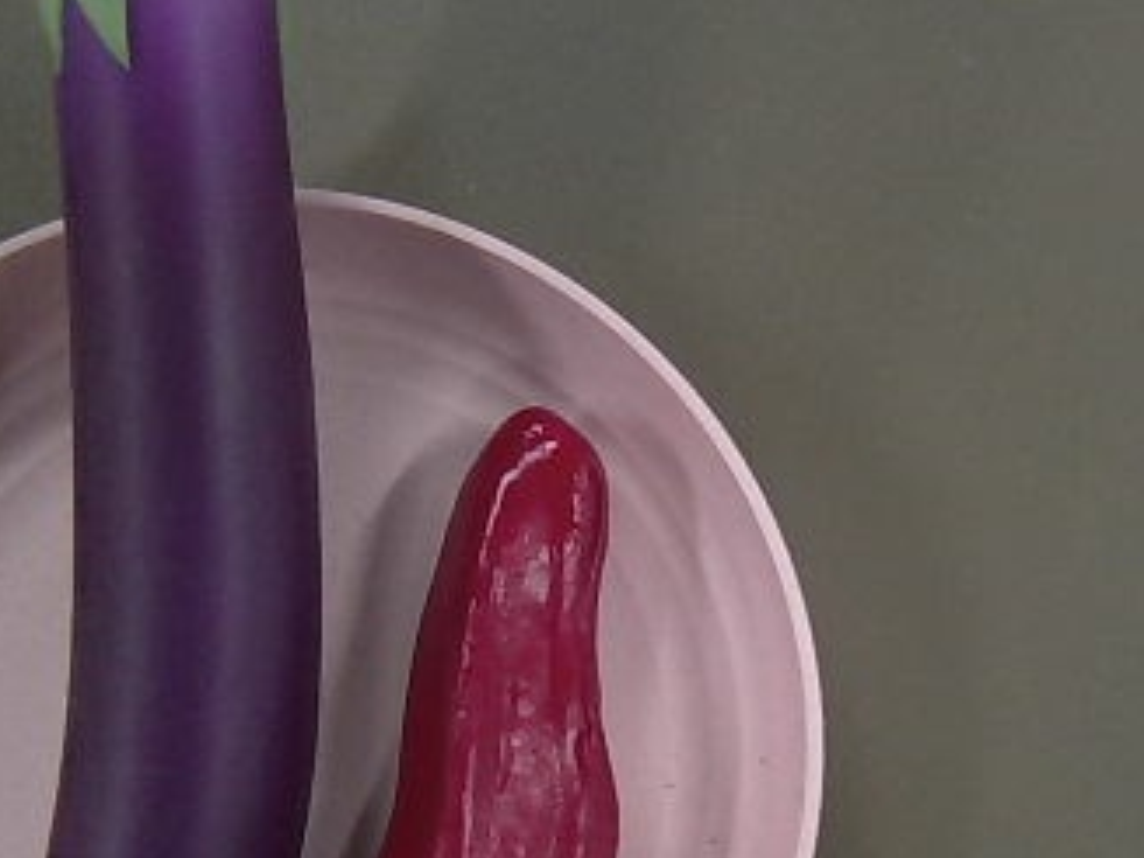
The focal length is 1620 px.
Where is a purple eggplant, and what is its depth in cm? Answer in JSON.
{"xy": [180, 810], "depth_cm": 26.1}
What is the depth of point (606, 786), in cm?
28.1
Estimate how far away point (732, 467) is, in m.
0.29
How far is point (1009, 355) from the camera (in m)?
0.32
